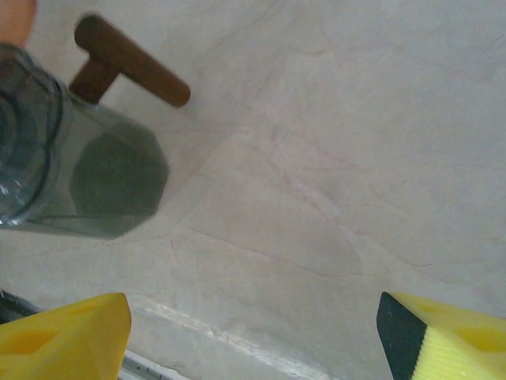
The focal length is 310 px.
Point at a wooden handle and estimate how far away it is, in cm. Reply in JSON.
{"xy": [107, 47], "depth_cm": 15.2}
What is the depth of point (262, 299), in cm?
19.9
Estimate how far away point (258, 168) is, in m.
0.214
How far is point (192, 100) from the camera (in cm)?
23.7
